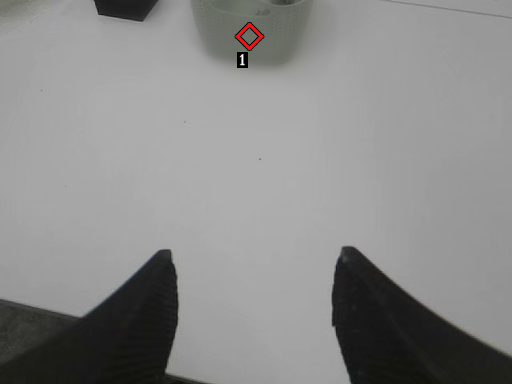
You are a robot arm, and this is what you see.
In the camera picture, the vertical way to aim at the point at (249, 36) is up.
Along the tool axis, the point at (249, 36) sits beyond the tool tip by 41 cm.
